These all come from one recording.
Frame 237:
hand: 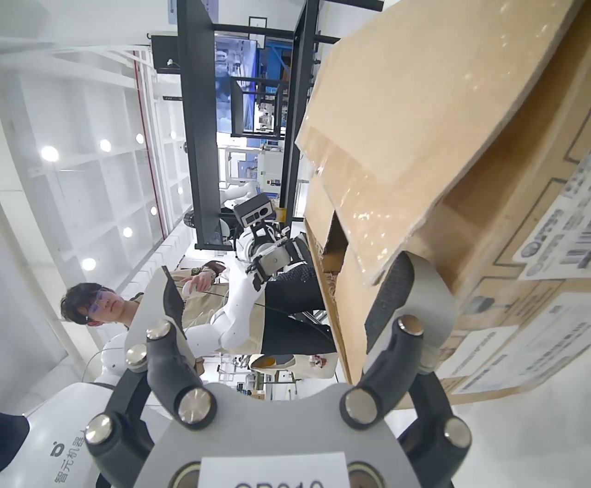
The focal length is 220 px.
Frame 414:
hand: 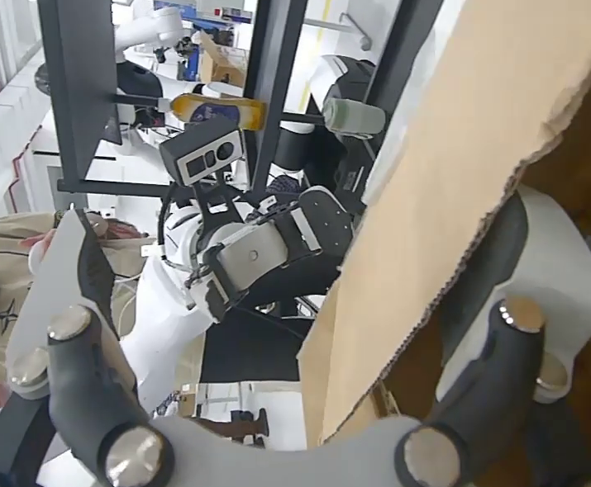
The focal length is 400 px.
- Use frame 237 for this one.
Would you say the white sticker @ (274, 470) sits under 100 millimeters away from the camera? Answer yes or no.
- yes
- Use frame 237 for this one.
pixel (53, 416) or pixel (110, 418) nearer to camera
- pixel (110, 418)
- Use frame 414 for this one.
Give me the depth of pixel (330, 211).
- 312 millimeters
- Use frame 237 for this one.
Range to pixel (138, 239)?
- 4935 millimeters
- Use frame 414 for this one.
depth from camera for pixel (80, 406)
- 71 millimeters
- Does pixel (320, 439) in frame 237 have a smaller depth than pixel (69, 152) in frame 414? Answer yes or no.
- yes
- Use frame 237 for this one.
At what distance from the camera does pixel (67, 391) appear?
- 379 millimeters
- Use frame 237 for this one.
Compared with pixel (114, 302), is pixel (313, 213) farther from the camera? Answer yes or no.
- no
